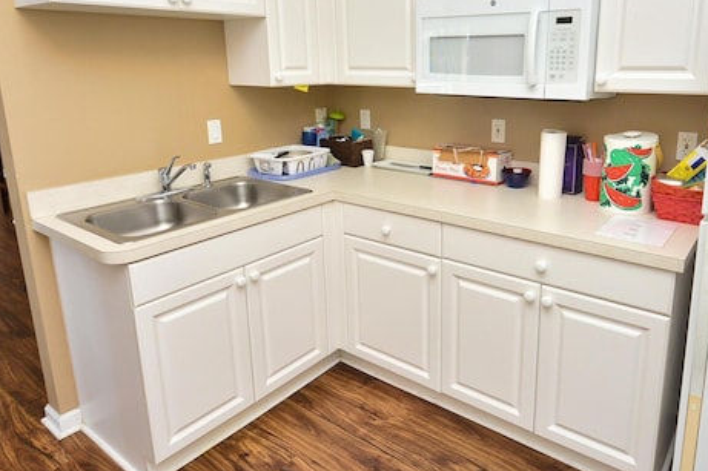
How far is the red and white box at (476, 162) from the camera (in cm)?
244.1
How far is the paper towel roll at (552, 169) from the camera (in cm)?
212.7
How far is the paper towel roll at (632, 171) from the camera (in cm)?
192.9
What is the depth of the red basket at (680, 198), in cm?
183.0
